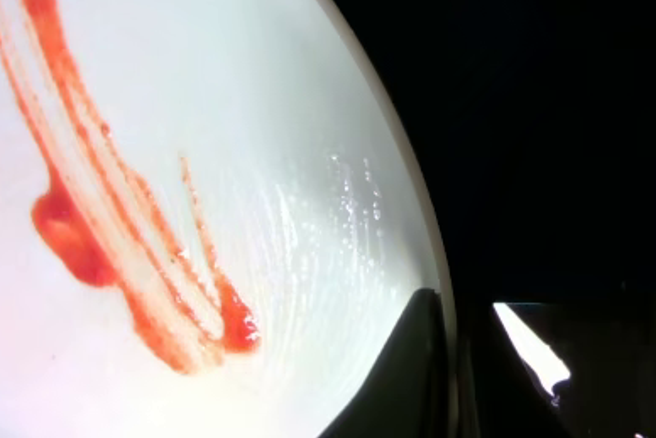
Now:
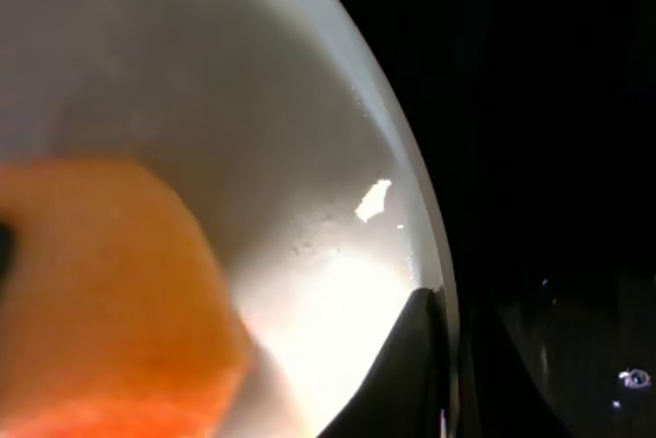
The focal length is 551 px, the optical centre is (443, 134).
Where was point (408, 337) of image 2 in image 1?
on the gripper
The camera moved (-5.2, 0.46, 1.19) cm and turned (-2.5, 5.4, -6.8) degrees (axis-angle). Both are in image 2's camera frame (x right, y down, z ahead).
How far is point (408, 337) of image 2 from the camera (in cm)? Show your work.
Match in image 1: it moves with the camera, so can't triangulate
Depth ≈ 7.4 cm
